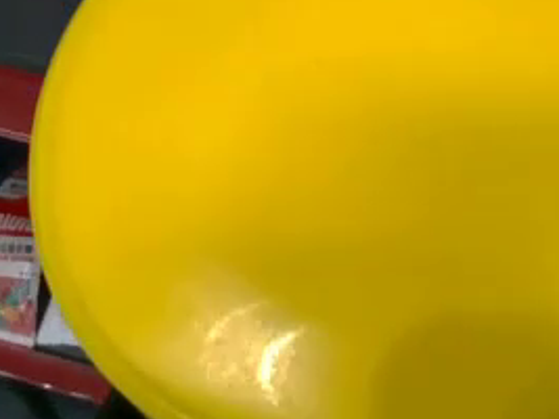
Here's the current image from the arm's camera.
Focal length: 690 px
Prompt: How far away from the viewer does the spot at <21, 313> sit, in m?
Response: 0.747 metres

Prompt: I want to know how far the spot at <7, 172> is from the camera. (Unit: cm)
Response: 86.2 centimetres

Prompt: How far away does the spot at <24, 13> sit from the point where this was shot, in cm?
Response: 42.5 centimetres

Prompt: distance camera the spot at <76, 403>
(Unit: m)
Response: 1.087 metres

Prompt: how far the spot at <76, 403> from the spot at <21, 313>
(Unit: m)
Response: 0.395 metres

